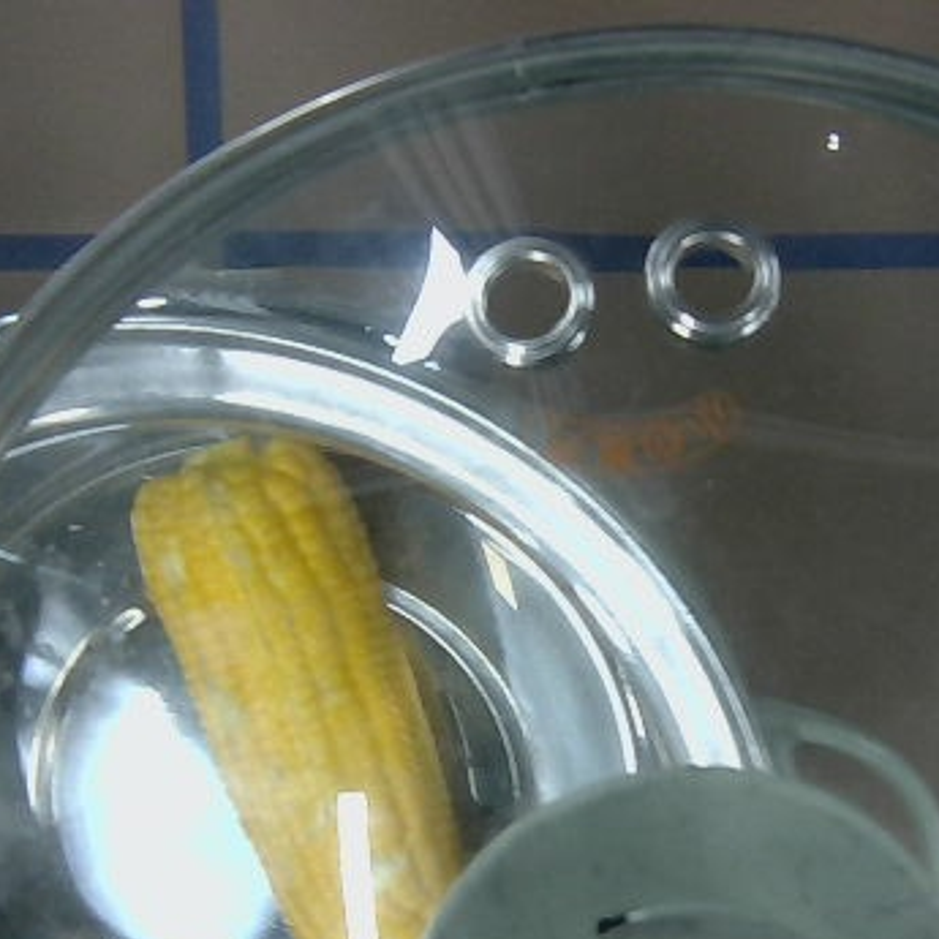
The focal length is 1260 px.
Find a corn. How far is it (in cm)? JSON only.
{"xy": [262, 583], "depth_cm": 27.6}
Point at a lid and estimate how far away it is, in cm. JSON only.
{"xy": [736, 374], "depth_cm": 36.6}
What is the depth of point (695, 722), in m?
0.254
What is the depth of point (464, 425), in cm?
24.0
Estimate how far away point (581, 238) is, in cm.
35.9
